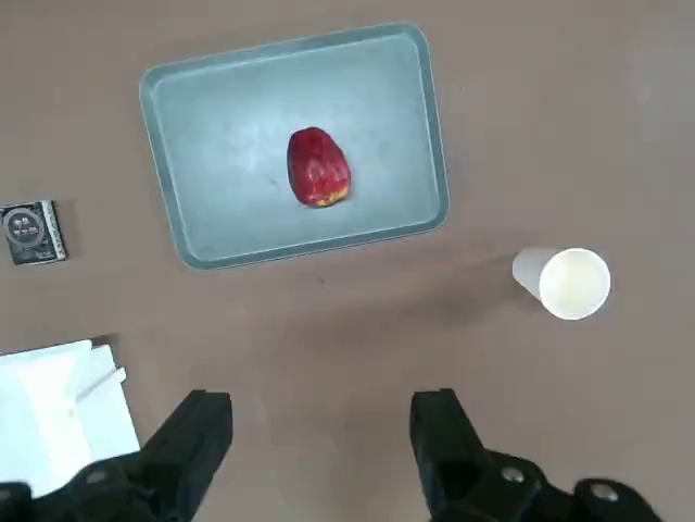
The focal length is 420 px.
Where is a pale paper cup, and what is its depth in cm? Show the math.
Location: (565, 283)
Endpoints: (518, 283), (610, 285)
Size in the image = √((610 − 518)² + (285 − 283)²) = 92 px
Actual size ≈ 10.2 cm
Distance = focal length × actual size / size in the image = 420 × 10.2 / 92 = 46.6 cm
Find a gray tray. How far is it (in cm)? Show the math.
Location: (218, 131)
Endpoints: (158, 172), (439, 122)
Size in the image = √((439 − 158)² + (172 − 122)²) = 285 px
Actual size ≈ 35.5 cm
Distance = focal length × actual size / size in the image = 420 × 35.5 / 285 = 52.3 cm
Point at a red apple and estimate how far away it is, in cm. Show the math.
Location: (317, 168)
Endpoints: (301, 129), (331, 204)
Size in the image = √((331 − 301)² + (204 − 129)²) = 81 px
Actual size ≈ 8.9 cm
Distance = focal length × actual size / size in the image = 420 × 8.9 / 81 = 46.1 cm
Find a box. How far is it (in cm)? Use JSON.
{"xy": [54, 413], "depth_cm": 56.2}
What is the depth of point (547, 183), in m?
0.534
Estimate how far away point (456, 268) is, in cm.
55.0
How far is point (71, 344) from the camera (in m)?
0.512
